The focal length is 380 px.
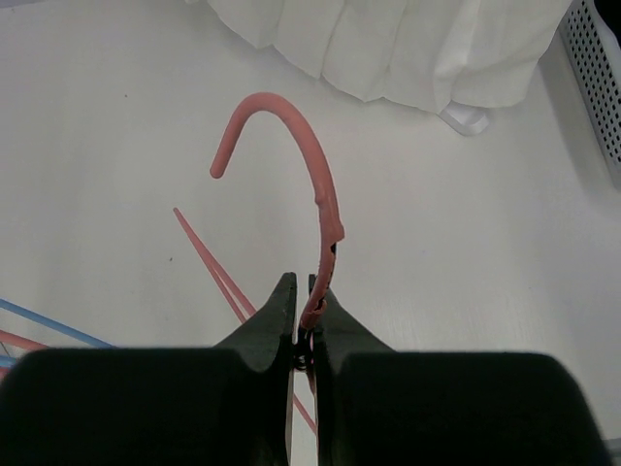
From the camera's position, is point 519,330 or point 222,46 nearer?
point 519,330

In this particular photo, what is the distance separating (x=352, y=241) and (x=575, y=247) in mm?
266

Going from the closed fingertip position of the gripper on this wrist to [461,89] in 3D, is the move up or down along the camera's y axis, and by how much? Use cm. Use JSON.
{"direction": "up", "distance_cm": 17.0}

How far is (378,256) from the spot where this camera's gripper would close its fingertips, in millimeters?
324

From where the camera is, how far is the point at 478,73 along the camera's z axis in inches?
13.82

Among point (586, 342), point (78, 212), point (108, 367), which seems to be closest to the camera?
point (108, 367)

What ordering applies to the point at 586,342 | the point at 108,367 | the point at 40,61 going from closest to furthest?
the point at 108,367 < the point at 586,342 < the point at 40,61

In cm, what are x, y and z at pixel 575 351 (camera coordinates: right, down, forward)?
(29.9, 13.1, 42.4)

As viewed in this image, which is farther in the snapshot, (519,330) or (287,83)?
(287,83)

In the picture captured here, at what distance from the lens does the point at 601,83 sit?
421 mm

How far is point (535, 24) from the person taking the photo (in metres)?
0.297

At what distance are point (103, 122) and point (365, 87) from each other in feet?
1.204

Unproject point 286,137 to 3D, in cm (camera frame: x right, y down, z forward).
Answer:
(-3.4, -13.2, 50.3)

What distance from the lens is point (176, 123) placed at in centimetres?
52.0

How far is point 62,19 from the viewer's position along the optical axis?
1.883 ft

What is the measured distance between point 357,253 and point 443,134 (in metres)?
0.193

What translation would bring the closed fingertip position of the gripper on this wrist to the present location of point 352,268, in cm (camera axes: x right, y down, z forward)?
(5.1, 2.0, 31.2)

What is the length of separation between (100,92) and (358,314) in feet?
1.567

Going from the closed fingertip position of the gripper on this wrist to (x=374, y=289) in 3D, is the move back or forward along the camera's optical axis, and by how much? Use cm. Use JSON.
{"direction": "forward", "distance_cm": 30.5}

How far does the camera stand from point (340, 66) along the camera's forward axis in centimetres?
44.2

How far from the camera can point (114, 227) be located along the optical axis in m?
0.495

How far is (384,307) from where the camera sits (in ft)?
1.475

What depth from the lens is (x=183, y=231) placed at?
48.7cm

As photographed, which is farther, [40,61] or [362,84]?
[40,61]

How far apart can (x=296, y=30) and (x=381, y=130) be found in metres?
0.161

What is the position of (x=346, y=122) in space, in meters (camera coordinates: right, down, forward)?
(0.046, -0.151, 0.501)

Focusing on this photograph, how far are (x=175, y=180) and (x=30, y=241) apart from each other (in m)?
0.211
